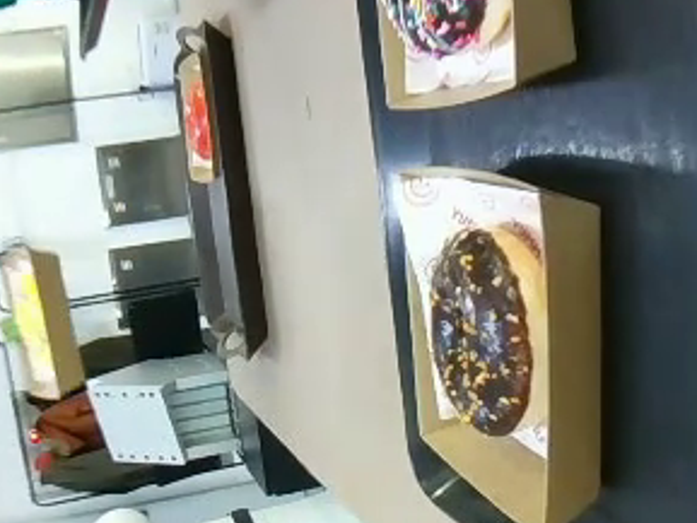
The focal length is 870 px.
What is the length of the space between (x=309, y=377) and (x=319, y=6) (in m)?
0.354

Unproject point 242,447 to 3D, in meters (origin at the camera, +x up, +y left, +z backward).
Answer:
(-0.468, 0.269, -2.164)

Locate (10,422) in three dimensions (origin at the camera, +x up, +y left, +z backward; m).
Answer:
(-0.789, 1.692, -4.096)

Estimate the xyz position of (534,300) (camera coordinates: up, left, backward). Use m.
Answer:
(-0.014, -0.072, -0.334)

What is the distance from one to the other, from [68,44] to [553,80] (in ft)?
13.628

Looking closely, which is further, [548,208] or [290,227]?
[290,227]

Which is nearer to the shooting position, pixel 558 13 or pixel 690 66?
pixel 690 66

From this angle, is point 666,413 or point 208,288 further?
point 208,288

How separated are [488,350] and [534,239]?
0.063 m

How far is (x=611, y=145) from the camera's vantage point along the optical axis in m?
0.319

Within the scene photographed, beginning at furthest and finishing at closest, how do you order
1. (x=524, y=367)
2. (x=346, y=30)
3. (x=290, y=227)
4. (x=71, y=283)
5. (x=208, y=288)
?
1. (x=71, y=283)
2. (x=208, y=288)
3. (x=290, y=227)
4. (x=346, y=30)
5. (x=524, y=367)

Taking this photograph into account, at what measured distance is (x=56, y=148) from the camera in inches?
161.86

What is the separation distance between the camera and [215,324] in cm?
120.3

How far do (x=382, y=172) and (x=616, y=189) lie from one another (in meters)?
0.234

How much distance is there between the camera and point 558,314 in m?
0.328

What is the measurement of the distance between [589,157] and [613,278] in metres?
0.048

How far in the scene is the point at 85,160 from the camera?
4.156 metres

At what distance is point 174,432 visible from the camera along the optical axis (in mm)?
2197

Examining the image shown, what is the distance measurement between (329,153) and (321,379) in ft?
0.733

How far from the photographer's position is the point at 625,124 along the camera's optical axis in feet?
1.010

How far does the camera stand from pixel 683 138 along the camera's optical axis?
278 millimetres

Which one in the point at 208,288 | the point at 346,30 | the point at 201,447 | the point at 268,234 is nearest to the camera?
the point at 346,30

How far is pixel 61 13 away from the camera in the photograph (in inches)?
160.83
